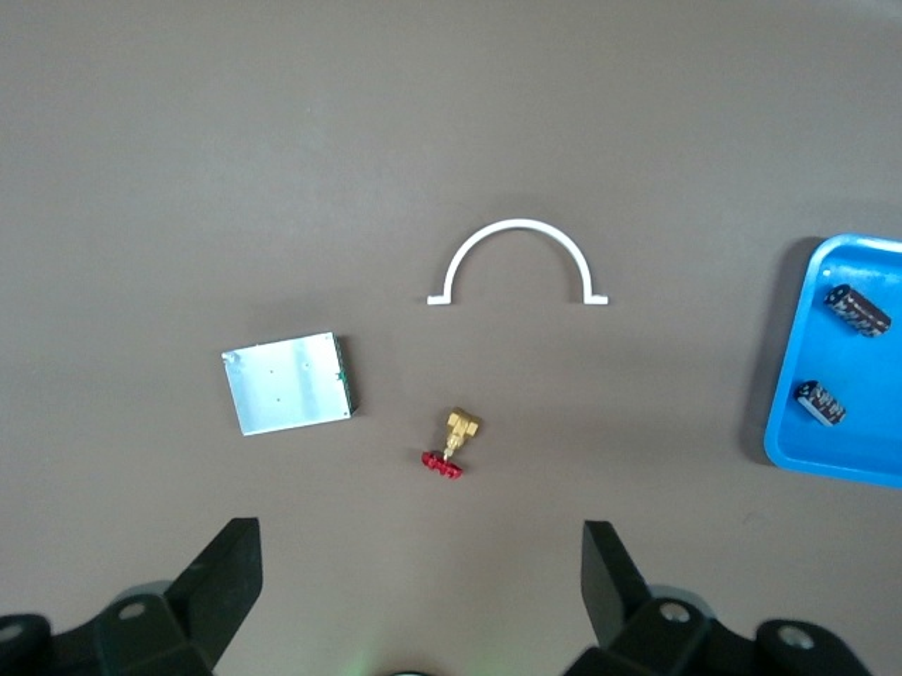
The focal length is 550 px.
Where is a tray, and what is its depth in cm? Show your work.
Position in the image: (860, 366)
Edges: (832, 238), (832, 476)
Apparent span = 476 − 238 = 238 px
True span ≈ 26.1 cm
Depth = focal length × true span ÷ apparent span = 550 × 26.1 ÷ 238 = 60.3 cm
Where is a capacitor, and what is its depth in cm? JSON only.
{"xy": [853, 309], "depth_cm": 56.4}
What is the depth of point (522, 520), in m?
0.66
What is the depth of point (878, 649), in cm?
66.4
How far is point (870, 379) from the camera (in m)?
0.61
